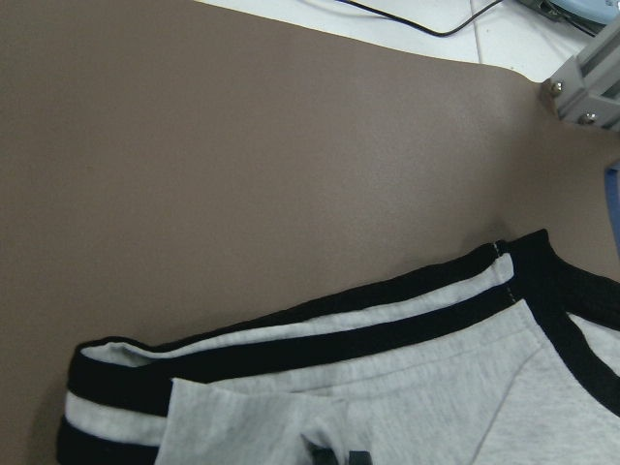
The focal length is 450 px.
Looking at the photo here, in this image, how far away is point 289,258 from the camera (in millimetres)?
200

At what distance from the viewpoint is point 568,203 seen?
0.838ft

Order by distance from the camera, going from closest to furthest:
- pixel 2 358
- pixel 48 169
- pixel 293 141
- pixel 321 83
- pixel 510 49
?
pixel 2 358 < pixel 48 169 < pixel 293 141 < pixel 321 83 < pixel 510 49

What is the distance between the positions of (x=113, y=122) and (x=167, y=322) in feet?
0.318

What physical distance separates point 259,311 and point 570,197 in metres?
0.192

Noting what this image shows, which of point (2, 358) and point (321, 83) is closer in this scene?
point (2, 358)

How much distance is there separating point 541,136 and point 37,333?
0.917 feet

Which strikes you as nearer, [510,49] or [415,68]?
[415,68]

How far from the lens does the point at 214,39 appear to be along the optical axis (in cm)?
24.2

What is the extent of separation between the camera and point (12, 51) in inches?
8.22

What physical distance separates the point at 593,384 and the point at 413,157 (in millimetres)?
139

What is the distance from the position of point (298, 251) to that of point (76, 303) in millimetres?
91

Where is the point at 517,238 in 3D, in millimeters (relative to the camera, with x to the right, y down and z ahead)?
(103, 2, 224)

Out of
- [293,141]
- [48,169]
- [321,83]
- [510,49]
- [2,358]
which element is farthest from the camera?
[510,49]

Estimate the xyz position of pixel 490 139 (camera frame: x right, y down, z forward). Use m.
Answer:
(0.104, -0.056, 0.261)

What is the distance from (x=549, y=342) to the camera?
0.212 metres

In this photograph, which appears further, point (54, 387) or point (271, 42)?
point (271, 42)

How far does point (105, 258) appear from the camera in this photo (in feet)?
0.592

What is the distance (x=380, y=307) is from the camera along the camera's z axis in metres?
0.198

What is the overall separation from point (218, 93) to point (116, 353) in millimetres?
134

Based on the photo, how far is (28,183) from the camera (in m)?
0.185

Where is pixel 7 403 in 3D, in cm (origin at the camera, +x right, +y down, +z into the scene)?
(-10.3, 5.7, 15.2)

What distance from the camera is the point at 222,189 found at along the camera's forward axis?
20.6 cm
